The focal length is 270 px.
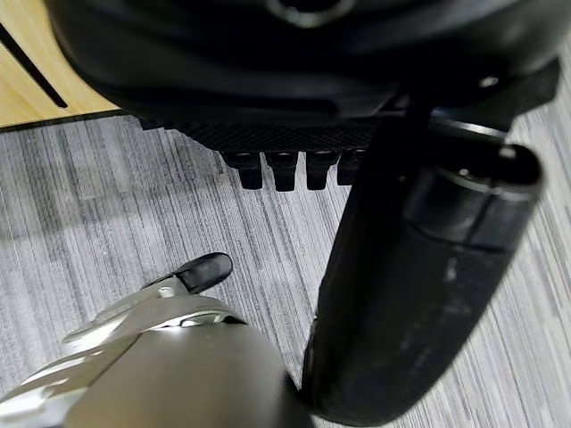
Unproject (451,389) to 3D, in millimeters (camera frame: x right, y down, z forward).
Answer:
(392, 416, 700)

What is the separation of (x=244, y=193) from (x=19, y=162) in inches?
17.47

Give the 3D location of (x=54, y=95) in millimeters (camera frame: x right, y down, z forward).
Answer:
(-401, -217, 439)

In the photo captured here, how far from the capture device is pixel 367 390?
0.248ft

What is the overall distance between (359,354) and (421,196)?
39mm

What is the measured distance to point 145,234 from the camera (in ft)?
1.87

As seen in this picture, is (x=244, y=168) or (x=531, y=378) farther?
(x=531, y=378)

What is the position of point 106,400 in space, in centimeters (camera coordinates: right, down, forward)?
(-6.0, 5.4, 8.5)

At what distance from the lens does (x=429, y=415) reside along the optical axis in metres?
0.67

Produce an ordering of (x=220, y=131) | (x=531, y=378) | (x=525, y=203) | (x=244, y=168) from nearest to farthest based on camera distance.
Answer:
1. (x=525, y=203)
2. (x=220, y=131)
3. (x=244, y=168)
4. (x=531, y=378)

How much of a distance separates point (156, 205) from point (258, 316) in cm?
32.8

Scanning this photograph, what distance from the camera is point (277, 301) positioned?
0.62 meters

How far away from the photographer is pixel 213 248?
1.963 ft

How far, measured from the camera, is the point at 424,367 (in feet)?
0.20

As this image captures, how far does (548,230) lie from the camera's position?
897 mm

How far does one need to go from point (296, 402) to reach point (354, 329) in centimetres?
5.4

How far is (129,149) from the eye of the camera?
1.911ft

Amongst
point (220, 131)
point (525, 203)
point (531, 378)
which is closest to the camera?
point (525, 203)

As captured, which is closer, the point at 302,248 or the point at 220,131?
the point at 220,131

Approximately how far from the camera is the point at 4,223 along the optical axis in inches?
20.36

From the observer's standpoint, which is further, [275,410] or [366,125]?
[275,410]

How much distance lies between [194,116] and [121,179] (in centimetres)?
61.8

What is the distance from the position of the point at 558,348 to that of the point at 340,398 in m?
1.14
